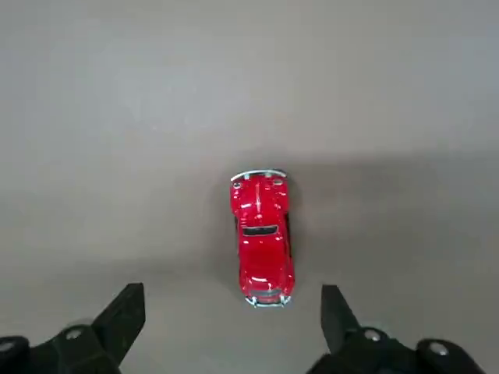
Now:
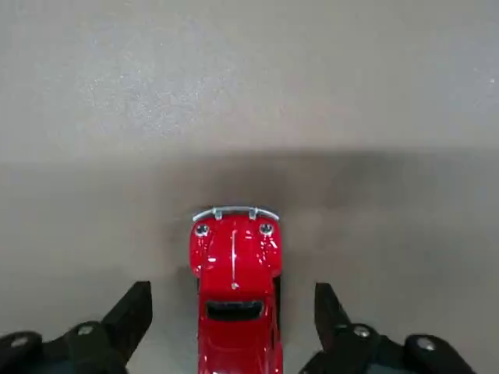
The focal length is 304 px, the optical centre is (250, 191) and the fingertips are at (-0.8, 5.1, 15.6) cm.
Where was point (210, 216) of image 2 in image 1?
[241, 177]
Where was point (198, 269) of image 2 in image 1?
[236, 208]
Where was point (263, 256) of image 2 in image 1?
[276, 199]
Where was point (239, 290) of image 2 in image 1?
[262, 218]
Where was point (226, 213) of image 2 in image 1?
[251, 174]
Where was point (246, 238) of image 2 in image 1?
[265, 189]
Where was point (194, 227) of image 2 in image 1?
[232, 184]
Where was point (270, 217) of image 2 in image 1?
[280, 175]
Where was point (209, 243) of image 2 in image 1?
[242, 192]
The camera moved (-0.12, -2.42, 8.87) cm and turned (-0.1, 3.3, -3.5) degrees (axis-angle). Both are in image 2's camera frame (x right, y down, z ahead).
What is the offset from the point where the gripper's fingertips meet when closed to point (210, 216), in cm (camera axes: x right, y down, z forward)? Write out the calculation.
Match in image 1: (241, 177)
Lens distortion: small
Corrected for the turn = (241, 177) rotated by (0.1, -3.3, 3.5) degrees = (224, 175)
Shift in y = 175 - 216 = -41 px
Pixels from centre = 175 - 191 = -16 px
Depth = (focal length * move down - pixels from centre * move ahead) / shift = (304 * (-2.42) - (-16) * 8.87) / (-41) = (-735.68 - (-141.92)) / (-41) = -593.76 / (-41) = 14.5 cm
Right of the camera = (x - centre x) * depth / focal length = (210 - 250) * 14.5 / 304 = -1.9 cm
Down from the camera = (y - centre y) * depth / focal length = (216 - 191) * 14.5 / 304 = 1.2 cm
From the fingertips = (right, down, depth) - fingertips = (-1.9, 1.2, 14.5) - (-0.8, 5.1, 15.6) = (-1.1, -3.9, -1.1) cm
Would the fingertips close on that exact spot? no
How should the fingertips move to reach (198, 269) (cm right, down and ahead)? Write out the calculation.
Match in image 1: (236, 208)
Lens distortion: small
Corrected for the turn = (236, 208) rotated by (0.1, -3.3, 3.5) degrees = (217, 206)
Shift in y = 206 - 269 = -63 px
Pixels from centre = 206 - 191 = 15 px
Depth = (focal length * move down - pixels from centre * move ahead) / shift = (304 * (-2.42) - 15 * 8.87) / (-63) = (-735.68 - 133.05) / (-63) = -868.73 / (-63) = 13.8 cm
Right of the camera = (x - centre x) * depth / focal length = (198 - 250) * 13.8 / 304 = -2.4 cm
Down from the camera = (y - centre y) * depth / focal length = (269 - 191) * 13.8 / 304 = 3.5 cm
From the fingertips = (right, down, depth) - fingertips = (-2.4, 3.5, 13.8) - (-0.8, 5.1, 15.6) = (-1.6, -1.6, -1.8) cm
Would the fingertips close on that exact spot? maybe
